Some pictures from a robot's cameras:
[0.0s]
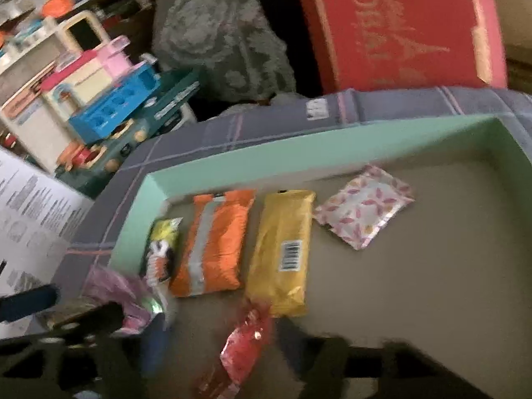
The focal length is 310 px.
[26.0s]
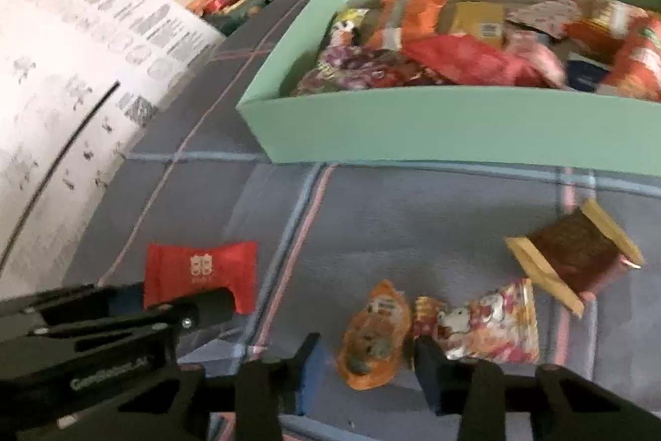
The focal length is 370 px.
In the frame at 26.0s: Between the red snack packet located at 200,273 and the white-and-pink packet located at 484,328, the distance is 159 millimeters.
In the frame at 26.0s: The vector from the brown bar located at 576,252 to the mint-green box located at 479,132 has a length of 85 millimeters.
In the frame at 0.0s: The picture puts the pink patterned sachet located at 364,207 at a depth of 244 millimeters.
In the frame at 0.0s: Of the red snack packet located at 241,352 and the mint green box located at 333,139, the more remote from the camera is the mint green box.
